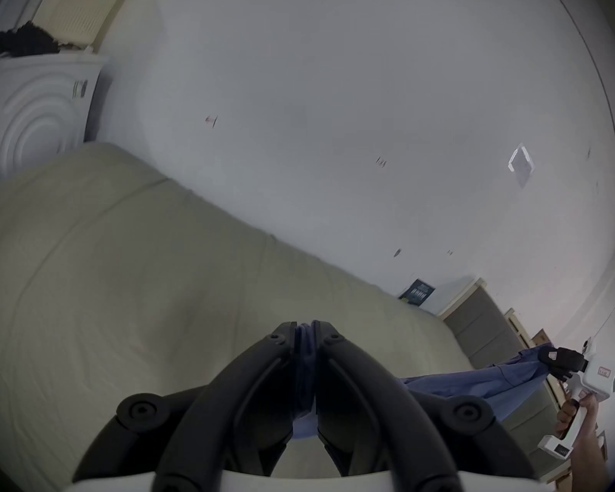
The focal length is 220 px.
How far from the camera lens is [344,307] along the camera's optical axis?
2.403ft

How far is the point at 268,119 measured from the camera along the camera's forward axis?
68.2 cm

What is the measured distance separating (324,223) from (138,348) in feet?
2.479

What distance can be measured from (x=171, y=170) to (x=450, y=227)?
1275 millimetres

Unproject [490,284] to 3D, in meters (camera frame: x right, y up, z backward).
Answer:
(1.198, -0.280, -1.102)

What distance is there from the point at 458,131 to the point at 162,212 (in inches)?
44.23

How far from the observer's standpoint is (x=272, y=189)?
0.814 m

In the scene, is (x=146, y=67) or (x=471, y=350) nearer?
(x=146, y=67)

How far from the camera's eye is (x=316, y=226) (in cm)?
89.1

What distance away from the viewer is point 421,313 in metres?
1.060

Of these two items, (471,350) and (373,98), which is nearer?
(373,98)

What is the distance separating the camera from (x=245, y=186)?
808 millimetres

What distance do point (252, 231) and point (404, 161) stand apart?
64.0 cm

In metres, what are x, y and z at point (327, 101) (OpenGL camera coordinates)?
(0.069, 0.500, -0.649)

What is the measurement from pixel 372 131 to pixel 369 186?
0.212 metres

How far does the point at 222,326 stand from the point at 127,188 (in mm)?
531

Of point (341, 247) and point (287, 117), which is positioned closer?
point (287, 117)

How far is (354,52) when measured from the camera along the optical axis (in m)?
0.548

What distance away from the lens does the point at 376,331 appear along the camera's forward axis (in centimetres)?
71.5

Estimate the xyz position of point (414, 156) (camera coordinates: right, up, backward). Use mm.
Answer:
(417, 342, -738)

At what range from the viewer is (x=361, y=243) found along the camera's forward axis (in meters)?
0.933
